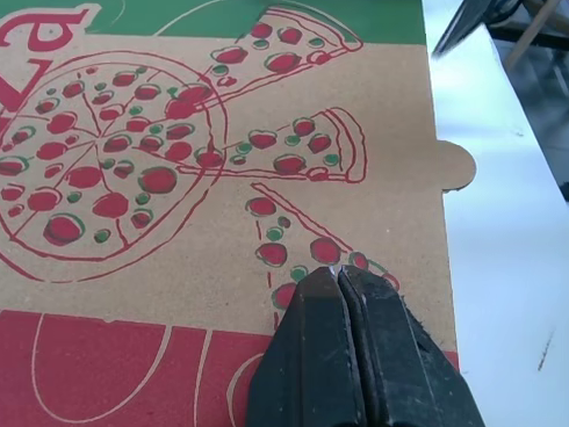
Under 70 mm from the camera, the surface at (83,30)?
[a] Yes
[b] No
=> [b]
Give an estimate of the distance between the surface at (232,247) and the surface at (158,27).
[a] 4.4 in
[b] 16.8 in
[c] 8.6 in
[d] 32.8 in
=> [a]
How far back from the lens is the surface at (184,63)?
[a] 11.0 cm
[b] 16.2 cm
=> [b]
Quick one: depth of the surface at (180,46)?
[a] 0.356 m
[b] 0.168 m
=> [b]
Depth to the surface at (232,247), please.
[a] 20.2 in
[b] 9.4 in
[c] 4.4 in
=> [c]
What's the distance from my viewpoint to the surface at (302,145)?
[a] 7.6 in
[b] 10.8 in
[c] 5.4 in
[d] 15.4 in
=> [c]
